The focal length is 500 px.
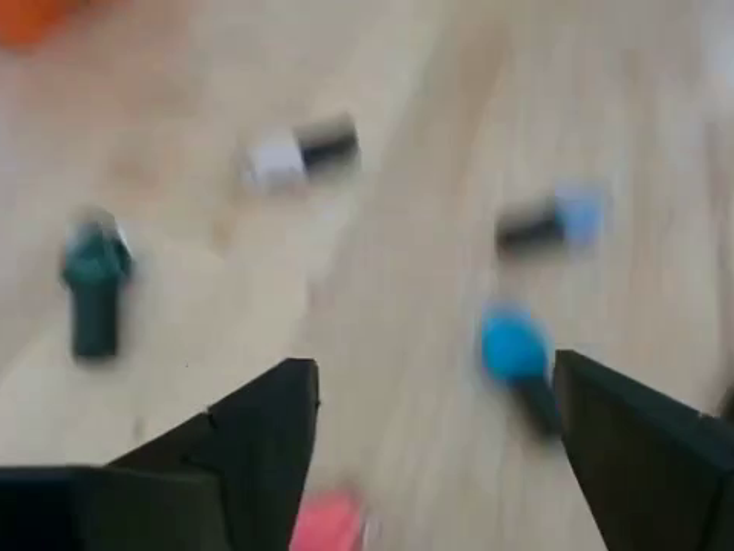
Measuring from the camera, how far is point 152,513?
4.5 cm

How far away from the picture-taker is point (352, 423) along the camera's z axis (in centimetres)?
19.6

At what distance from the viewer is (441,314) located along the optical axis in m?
0.227

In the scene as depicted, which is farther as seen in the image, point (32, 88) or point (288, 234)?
point (32, 88)

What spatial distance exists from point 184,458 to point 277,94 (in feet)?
0.891

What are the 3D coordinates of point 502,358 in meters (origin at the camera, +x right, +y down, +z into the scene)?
(0.056, 0.035, 0.202)

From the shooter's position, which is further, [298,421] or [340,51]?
[340,51]

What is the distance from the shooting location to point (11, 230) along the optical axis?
8.96 inches

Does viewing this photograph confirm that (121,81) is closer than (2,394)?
No

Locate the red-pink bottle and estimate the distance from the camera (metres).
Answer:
(331, 519), 0.175 metres

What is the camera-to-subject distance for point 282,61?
31.4 cm

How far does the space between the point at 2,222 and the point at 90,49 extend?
13.1 cm

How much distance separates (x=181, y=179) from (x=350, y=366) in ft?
0.428

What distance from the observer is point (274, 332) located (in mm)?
214

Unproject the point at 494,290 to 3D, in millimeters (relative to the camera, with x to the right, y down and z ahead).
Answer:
(62, 7, 238)

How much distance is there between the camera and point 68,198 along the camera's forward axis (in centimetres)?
24.0

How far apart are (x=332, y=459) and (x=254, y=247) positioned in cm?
10.4

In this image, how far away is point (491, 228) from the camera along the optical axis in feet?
0.846
